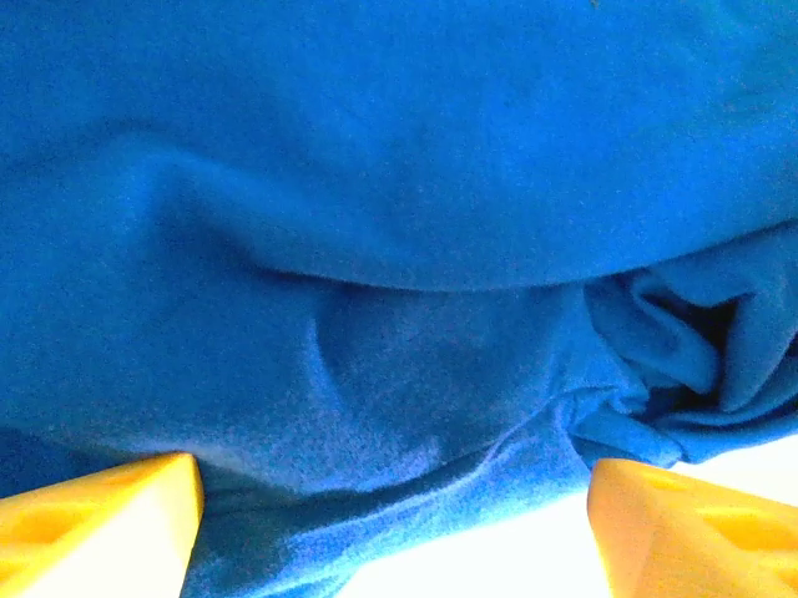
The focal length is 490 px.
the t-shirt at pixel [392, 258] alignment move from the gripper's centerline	Left 1 mm, then up 39 mm
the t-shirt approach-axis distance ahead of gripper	18 mm
